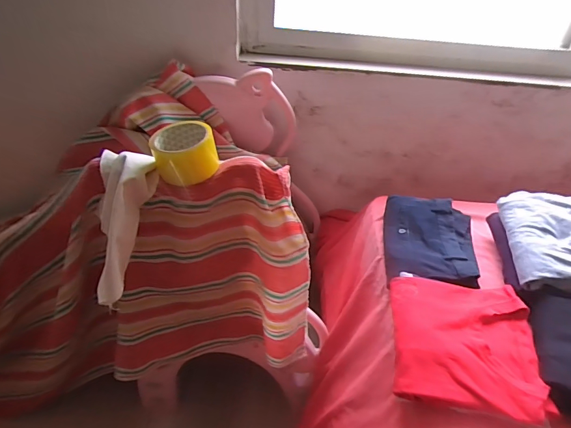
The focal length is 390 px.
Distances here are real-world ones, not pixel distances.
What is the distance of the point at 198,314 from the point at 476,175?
2.970 feet

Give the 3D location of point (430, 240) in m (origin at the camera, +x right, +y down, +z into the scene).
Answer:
(0.307, 0.057, 0.824)

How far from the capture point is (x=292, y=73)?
96.5 cm

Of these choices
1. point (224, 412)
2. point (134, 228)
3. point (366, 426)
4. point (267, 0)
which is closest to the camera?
point (134, 228)

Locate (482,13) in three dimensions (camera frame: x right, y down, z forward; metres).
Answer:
(0.515, -0.523, 1.017)

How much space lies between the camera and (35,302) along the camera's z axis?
2.736 ft

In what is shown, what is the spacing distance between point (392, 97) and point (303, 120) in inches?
9.66

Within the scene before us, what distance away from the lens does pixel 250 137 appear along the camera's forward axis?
1.034m

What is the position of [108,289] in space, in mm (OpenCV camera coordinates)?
(-256, 109, 562)

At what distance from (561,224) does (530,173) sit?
1.497ft

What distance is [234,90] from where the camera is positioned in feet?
3.107

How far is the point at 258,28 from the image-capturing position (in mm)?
970

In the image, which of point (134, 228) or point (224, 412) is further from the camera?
point (224, 412)

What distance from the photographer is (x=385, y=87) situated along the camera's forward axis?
1028 mm

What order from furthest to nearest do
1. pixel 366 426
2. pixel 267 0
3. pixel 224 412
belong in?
pixel 224 412 → pixel 267 0 → pixel 366 426

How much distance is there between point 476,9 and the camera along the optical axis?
101.4cm

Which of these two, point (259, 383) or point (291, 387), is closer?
point (291, 387)

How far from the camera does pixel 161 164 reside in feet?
1.867

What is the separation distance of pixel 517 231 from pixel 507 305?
189mm

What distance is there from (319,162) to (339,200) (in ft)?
0.485

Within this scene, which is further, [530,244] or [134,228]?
[530,244]

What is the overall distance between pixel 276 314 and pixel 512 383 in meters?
0.383

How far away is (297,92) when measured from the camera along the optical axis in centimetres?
99.2
